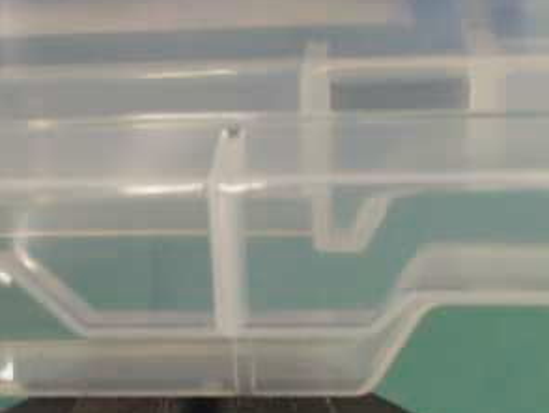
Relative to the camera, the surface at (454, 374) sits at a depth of 32.5 cm.
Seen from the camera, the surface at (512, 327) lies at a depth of 32.2 cm.
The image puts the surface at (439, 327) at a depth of 32.4 cm.
